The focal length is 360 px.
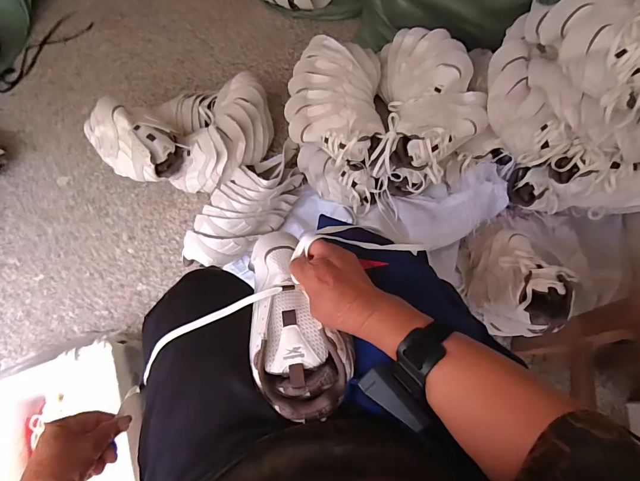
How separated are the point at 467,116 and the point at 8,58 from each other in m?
1.428

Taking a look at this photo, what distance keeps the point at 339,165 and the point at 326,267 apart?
493 millimetres

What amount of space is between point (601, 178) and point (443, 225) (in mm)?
312

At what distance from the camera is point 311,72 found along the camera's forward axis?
827 millimetres

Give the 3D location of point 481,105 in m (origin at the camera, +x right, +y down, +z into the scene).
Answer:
(0.353, -0.296, 0.795)

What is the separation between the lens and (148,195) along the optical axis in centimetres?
99.2

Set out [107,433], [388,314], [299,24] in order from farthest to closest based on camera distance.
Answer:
[299,24] → [107,433] → [388,314]

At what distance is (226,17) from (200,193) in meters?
0.728

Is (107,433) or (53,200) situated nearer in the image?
(107,433)

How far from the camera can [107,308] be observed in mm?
872

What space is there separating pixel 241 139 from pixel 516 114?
0.606 meters

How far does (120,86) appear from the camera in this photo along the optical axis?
1143 millimetres

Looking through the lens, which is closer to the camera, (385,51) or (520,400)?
(520,400)

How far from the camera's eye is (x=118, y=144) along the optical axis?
0.822 m

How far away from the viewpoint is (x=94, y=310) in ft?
2.851

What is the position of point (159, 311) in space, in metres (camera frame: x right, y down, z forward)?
(-0.210, 0.092, 0.477)

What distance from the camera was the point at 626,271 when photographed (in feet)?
2.831

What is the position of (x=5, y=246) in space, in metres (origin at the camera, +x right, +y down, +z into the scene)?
(-0.804, 0.014, 0.930)

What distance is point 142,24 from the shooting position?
1.267m

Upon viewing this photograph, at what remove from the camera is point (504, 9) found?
2.509ft

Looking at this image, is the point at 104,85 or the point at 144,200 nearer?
the point at 144,200

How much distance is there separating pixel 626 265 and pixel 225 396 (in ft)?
3.219

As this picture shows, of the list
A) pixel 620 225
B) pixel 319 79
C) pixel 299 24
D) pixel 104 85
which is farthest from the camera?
pixel 299 24
